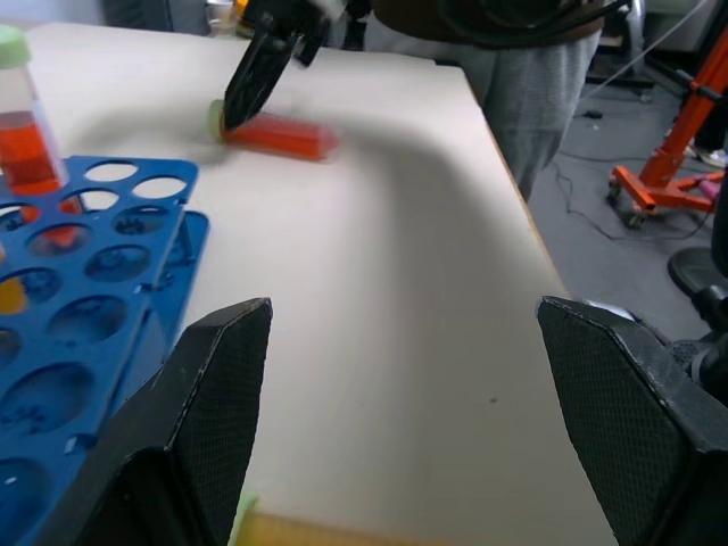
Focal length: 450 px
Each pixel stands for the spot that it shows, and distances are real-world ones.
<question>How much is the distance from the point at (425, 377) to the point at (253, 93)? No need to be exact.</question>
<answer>25 centimeters</answer>
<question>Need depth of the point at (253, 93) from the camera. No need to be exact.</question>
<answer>34 centimeters</answer>
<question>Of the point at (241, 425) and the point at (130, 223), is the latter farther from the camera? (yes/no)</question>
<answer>Yes</answer>
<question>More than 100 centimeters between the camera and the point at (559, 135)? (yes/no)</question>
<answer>No</answer>
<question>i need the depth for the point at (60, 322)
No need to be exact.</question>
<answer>17 centimeters</answer>
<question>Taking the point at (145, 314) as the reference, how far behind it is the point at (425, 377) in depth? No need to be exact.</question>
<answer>3 centimeters</answer>
